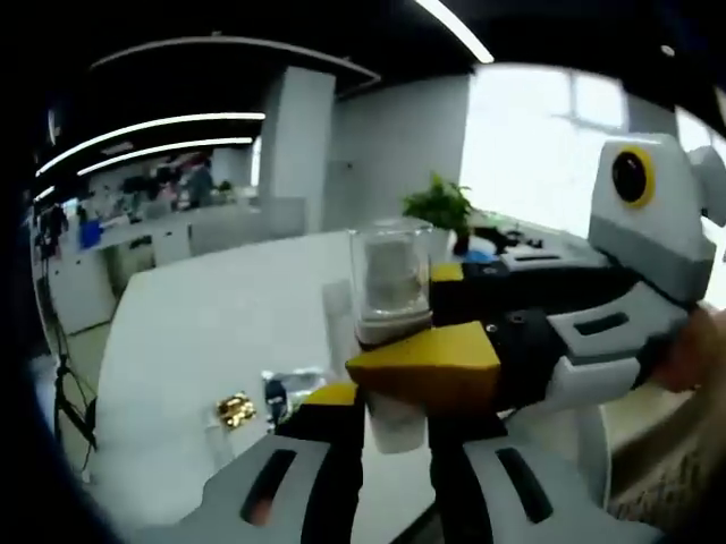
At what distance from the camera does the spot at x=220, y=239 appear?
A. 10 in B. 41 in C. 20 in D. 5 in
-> B
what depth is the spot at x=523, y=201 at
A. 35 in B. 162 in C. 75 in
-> C
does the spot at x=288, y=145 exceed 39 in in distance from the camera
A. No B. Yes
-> B
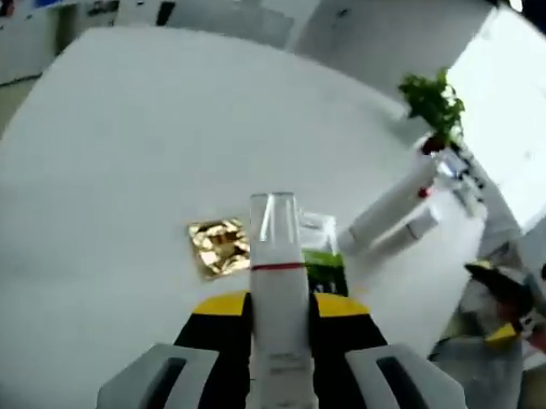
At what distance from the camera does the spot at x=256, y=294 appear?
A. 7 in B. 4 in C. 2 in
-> B
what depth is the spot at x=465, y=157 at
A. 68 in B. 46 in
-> B
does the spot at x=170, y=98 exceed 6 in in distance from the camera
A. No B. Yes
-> B
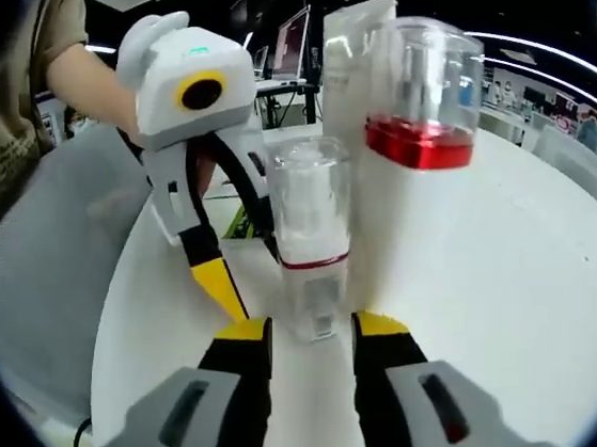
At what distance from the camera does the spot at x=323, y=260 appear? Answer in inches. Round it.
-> 3 in.
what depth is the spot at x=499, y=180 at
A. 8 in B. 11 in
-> B
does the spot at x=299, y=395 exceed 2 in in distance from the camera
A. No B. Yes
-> B
